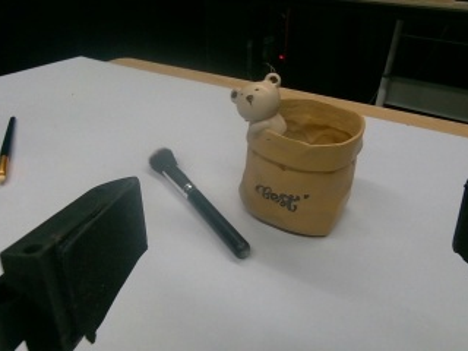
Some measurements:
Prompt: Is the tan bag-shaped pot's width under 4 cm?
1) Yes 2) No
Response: 2

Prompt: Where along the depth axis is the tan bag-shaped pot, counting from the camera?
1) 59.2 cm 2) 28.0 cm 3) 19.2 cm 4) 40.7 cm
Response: 3

